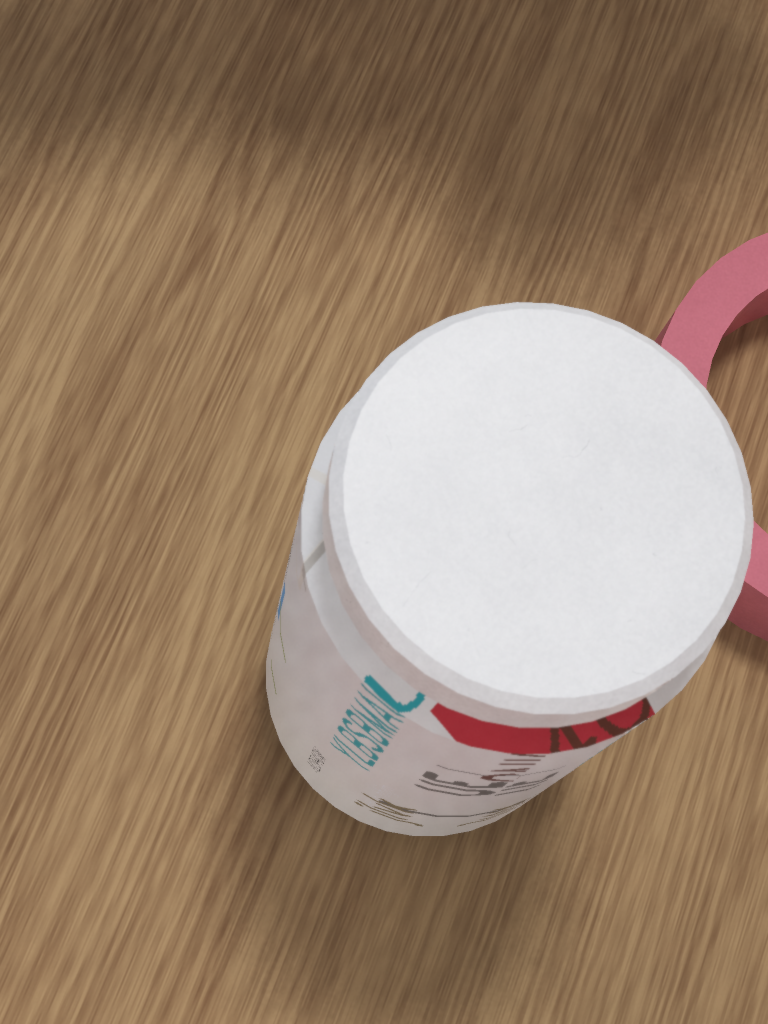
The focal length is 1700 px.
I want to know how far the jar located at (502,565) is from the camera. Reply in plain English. In this image, the depth of the jar located at (502,565) is roughly 24.6cm.
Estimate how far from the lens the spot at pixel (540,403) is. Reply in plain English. The scene depth at the spot at pixel (540,403) is 25.4cm.
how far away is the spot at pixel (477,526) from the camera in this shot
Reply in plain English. In this image, the depth of the spot at pixel (477,526) is roughly 24.7cm.
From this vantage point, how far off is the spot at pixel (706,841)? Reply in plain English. In camera coordinates, the spot at pixel (706,841) has a depth of 37.5cm.
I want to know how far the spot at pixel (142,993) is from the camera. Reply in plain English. Relative to the camera, the spot at pixel (142,993) sits at a depth of 35.1cm.
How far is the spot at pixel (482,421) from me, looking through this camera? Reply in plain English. The spot at pixel (482,421) is at a depth of 25.2cm.
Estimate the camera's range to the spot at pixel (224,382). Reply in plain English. The estimated depth of the spot at pixel (224,382) from the camera is 39.4cm.
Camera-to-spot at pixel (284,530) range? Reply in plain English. From where the picture was taken, the spot at pixel (284,530) is about 38.5cm away.
